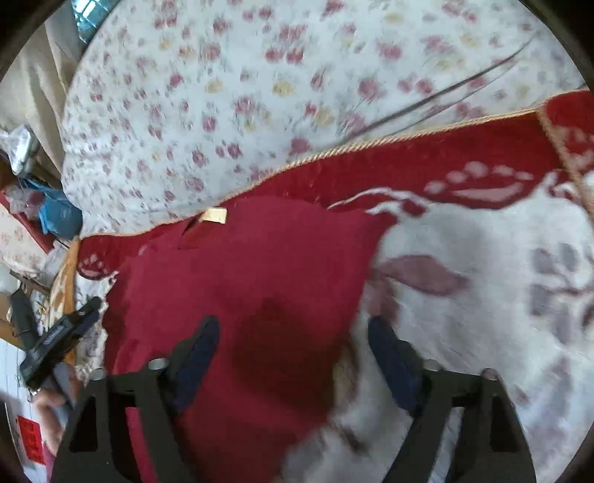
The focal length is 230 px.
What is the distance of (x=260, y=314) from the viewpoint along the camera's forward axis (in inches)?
6.49

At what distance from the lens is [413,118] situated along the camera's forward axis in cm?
20.4

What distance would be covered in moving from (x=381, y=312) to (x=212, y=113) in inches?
12.65

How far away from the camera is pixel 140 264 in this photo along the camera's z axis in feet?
0.855

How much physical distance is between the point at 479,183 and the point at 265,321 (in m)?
0.220

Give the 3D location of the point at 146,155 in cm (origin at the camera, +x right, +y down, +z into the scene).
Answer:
(-28.0, -19.2, 33.8)

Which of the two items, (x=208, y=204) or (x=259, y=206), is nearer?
(x=259, y=206)

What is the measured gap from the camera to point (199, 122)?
275 millimetres

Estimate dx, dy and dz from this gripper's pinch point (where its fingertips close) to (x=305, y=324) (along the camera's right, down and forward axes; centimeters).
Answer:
(0.7, 0.9, 1.8)

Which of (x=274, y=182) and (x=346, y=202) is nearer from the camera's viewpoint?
(x=346, y=202)

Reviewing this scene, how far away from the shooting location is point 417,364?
0.070 metres

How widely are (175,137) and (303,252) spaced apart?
0.301 m

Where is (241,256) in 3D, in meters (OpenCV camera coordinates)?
(-0.050, 0.001, 0.214)

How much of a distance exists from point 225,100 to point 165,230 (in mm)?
276

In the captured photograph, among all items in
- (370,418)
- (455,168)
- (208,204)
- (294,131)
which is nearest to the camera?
(370,418)

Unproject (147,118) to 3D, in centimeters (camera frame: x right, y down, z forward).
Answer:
(-26.5, -25.0, 29.6)

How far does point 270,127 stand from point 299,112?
1.75 inches

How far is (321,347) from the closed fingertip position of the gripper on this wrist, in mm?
29

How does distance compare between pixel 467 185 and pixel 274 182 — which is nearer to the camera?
pixel 467 185

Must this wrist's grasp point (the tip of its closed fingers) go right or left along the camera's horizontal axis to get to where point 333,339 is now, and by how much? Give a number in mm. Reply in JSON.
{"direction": "right", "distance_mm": 24}

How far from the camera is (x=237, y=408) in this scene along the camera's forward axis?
125mm

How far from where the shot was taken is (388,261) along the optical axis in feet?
0.489

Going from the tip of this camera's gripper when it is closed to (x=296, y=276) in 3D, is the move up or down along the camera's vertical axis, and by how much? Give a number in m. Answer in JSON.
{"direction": "up", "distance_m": 0.021}

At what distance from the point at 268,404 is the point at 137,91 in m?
0.501

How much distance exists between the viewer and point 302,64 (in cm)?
20.3

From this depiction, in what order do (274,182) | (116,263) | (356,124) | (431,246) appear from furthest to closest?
(116,263)
(274,182)
(356,124)
(431,246)

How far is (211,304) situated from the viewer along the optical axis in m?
0.185
